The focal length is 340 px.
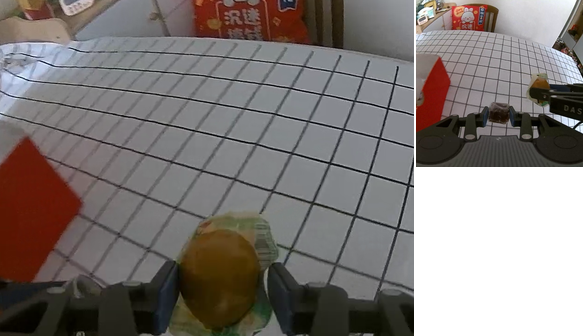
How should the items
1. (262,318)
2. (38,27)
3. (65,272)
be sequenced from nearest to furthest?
(262,318), (65,272), (38,27)

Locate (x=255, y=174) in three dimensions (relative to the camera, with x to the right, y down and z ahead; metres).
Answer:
(0.044, 0.006, 0.316)

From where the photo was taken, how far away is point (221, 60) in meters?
0.457

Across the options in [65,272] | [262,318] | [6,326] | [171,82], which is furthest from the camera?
[171,82]

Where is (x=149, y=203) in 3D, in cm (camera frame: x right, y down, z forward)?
(-5.5, 3.4, 32.7)

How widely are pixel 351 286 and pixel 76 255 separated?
24.9 centimetres

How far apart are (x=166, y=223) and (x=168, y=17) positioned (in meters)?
0.793

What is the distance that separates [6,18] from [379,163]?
92.2 cm

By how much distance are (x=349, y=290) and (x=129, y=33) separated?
2.638 ft

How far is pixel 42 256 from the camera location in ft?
1.029

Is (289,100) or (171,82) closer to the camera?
(289,100)

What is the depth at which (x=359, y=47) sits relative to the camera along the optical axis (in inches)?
39.05

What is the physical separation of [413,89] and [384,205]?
0.167 metres

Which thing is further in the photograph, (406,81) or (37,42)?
(37,42)

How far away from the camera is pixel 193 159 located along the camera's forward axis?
348mm

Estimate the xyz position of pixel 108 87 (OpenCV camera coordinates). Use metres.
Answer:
(-0.149, -0.123, 0.496)

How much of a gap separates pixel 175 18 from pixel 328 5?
0.447m

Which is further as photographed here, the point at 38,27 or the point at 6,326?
the point at 38,27

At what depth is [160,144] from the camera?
378 mm

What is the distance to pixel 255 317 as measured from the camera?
0.414ft

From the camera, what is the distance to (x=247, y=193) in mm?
305

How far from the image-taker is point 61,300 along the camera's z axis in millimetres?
82

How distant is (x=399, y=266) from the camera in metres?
0.221
